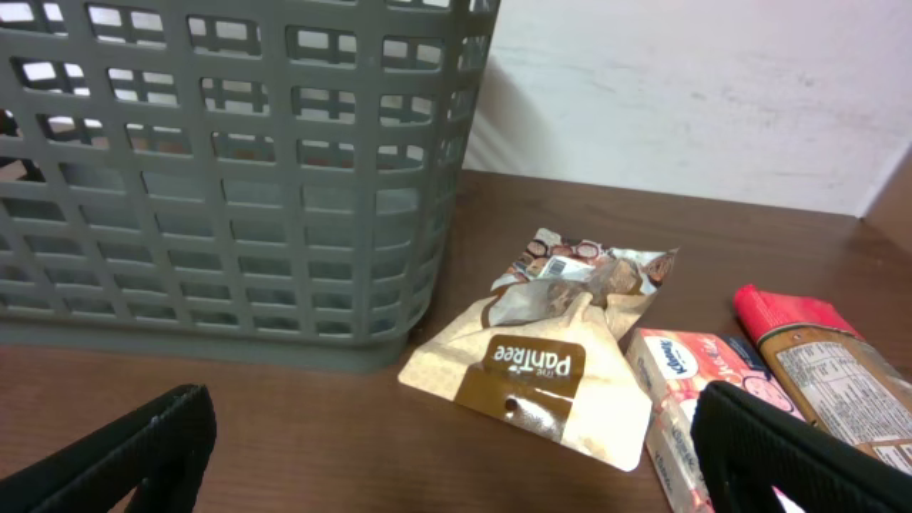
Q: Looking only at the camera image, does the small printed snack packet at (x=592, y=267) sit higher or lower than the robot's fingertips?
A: Higher
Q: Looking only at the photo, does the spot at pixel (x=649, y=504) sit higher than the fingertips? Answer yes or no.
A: No
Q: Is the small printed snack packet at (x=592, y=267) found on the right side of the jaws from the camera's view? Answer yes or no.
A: Yes
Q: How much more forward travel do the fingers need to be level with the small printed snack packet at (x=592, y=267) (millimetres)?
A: 302
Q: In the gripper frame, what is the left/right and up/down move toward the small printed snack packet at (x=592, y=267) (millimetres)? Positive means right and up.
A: (124, -111)
